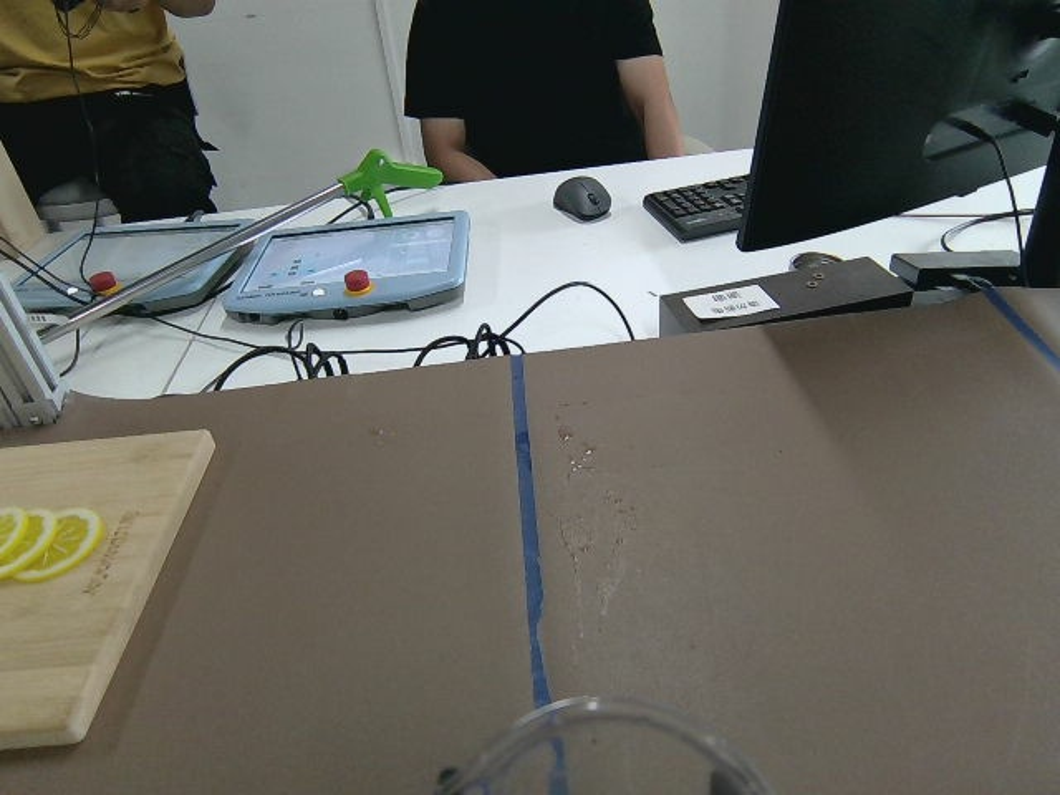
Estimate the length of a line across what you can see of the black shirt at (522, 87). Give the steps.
Physical span ~ 42.0 cm
Edges: (406, 87), (620, 87)
Apparent span = 620 - 406 = 214 px
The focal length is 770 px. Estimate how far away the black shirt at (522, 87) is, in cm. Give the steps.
Depth = focal length * physical span / apparent span = 770 * 42.0 / 214 = 151.1 cm
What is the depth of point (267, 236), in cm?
107.6
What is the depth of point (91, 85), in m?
1.452
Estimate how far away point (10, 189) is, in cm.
119.4
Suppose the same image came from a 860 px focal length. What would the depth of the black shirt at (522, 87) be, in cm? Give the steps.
Depth = focal length * physical span / apparent span = 860 * 42.0 / 214 = 168.8 cm
